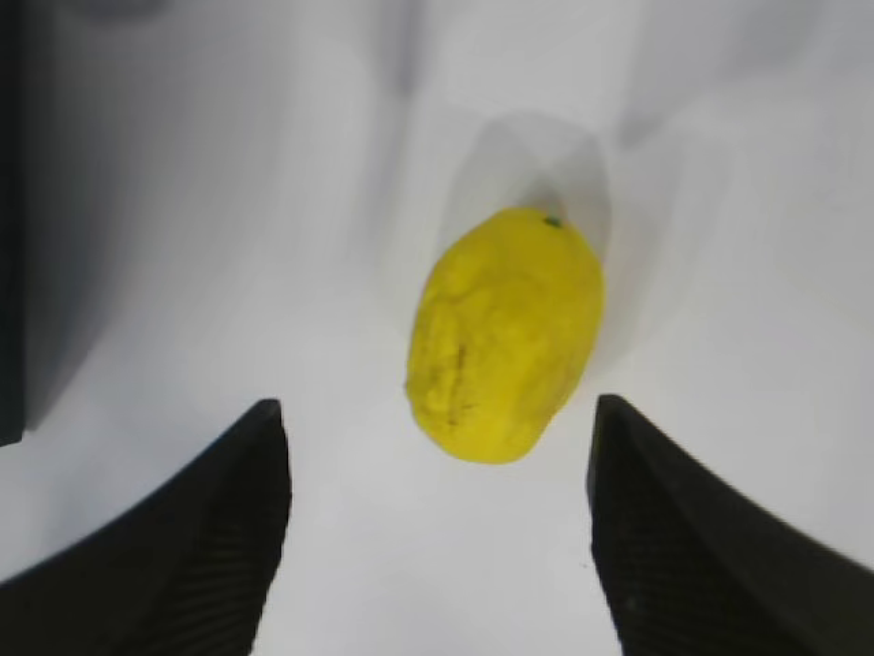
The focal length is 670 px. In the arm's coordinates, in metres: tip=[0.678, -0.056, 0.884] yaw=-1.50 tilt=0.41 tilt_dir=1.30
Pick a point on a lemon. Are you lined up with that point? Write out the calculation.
Lemon: at (505, 335)
Going straight down, the gripper lands at: (501, 355)
Offset right in the picture ≈ 0.000 m
Offset up in the picture ≈ 0.005 m
Picture right, in the arm's axes = (cos(yaw), sin(yaw)) = (cos(-1.50), sin(-1.50)) = (0.071, -0.997)
Picture up, in the arm's axes = (-sin(yaw), cos(yaw)) = (0.997, 0.071)
Move = offset right × picture right + offset up × picture up = 0.000 × (0.071, -0.997) + 0.005 × (0.997, 0.071) = (0.005, 0.000) m
Target = tip + move = (0.678, -0.056) + (0.005, 0.000) = (0.683, -0.056) m
Length of the move = √(0.005² + 0.000²) = 0.005 m
Lined up (within 0.02 m)? 0.005 < 0.02, so yes
